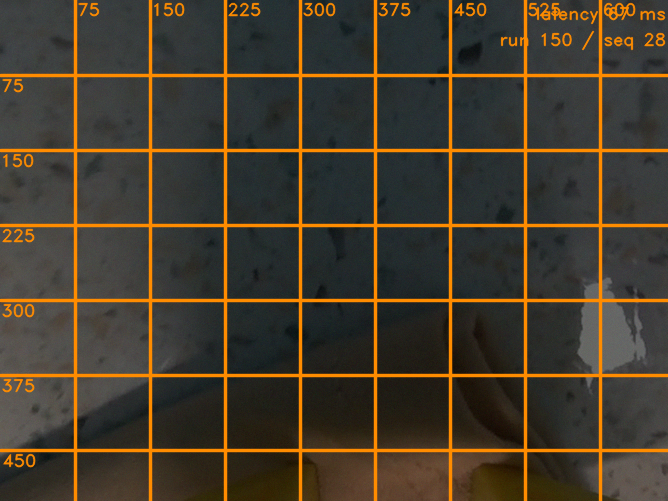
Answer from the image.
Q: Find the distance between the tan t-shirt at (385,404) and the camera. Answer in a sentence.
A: It's about 3.1 inches away.
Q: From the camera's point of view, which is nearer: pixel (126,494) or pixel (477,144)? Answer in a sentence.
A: Pixel (477,144) is in front.
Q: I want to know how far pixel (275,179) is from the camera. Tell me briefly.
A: 2.9 inches from the camera.
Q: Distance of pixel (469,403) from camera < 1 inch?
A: no
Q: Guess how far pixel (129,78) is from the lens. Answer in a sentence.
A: Pixel (129,78) sits about 2.7 inches away.
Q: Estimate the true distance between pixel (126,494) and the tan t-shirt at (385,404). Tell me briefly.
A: About 1.7 inches apart.
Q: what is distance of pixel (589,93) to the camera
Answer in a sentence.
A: I'd estimate 2.6 inches.
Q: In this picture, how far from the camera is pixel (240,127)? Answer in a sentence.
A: It's roughly 2.8 inches from the lens.
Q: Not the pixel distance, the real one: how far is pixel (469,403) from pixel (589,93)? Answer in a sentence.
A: I'd say 1.7 inches.
